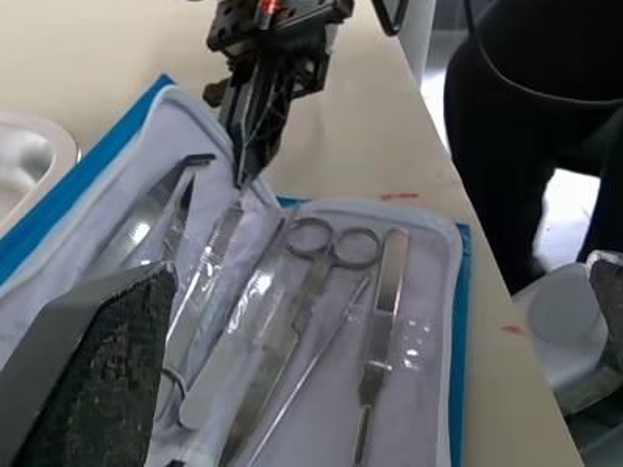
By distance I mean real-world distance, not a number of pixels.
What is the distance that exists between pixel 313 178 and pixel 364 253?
6.8 cm

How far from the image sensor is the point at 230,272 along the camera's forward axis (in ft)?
0.886

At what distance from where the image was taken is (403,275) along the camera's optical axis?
27.2cm

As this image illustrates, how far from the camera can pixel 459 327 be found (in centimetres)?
24.8

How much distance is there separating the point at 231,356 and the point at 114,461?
0.535 feet

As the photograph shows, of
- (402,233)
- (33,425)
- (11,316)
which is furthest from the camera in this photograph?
(402,233)

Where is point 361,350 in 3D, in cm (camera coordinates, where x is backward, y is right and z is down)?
(-24.0, 2.0, 4.5)

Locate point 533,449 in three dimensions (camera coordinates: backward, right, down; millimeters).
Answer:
(-210, 76, 74)

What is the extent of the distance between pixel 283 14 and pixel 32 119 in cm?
14.5

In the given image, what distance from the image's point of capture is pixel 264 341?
0.801 feet

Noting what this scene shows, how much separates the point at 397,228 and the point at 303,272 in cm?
5.4

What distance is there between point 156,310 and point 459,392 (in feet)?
0.519

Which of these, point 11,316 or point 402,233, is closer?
point 11,316

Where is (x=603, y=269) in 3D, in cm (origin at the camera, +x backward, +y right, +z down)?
(-9.9, 4.8, 0.6)

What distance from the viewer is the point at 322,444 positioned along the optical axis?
21.0cm

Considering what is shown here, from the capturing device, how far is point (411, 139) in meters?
0.366

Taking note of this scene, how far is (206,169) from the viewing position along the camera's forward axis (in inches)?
10.79

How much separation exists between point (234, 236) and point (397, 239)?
0.249ft

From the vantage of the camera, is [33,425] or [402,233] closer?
[33,425]

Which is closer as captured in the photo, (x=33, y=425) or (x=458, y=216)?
(x=33, y=425)

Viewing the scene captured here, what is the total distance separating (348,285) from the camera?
0.877 ft

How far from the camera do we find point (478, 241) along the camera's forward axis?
290mm

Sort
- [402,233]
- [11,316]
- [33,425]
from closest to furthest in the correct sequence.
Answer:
1. [33,425]
2. [11,316]
3. [402,233]
